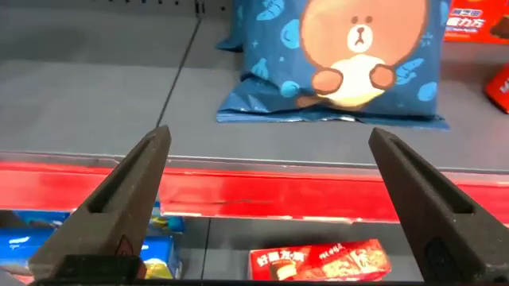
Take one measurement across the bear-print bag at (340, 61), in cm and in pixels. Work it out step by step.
Real size ≈ 15.2 cm
Edge pixels: (244, 59), (439, 64)
Apparent size = √((439 − 244)² + (64 − 59)²) = 195 px
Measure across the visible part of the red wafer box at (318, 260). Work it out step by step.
Real size ≈ 24.0 cm
Edge pixels: (250, 260), (388, 260)
Apparent size = 388 − 250 = 138 px
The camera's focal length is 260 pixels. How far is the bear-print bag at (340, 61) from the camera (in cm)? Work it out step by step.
Distance = focal length × real size ÷ apparent size = 260 × 15.2 ÷ 195 = 20.3 cm
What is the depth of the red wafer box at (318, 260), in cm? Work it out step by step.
Distance = focal length × real size ÷ apparent size = 260 × 24.0 ÷ 138 = 45.2 cm
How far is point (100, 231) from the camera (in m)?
0.07
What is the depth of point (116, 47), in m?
0.32
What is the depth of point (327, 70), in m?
0.20
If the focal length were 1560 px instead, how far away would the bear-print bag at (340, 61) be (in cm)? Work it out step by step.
Distance = focal length × real size ÷ apparent size = 1560 × 15.2 ÷ 195 = 121.6 cm
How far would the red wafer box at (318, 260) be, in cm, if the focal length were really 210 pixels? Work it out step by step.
Distance = focal length × real size ÷ apparent size = 210 × 24.0 ÷ 138 = 36.5 cm
